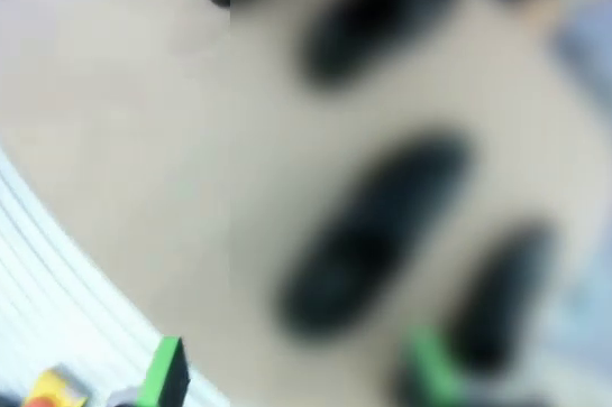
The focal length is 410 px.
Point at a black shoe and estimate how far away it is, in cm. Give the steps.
Position in the image: (385, 222)
Endpoints: (345, 210), (407, 257)
Apparent size = sqrt((407 - 345)^2 + (257 - 210)^2) = 78 px
True size: about 8.5 cm
Depth = focal length * true size / apparent size = 410 * 8.5 / 78 = 44.7 cm
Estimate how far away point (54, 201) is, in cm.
41.4
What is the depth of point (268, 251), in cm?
42.1
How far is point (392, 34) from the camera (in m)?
0.442
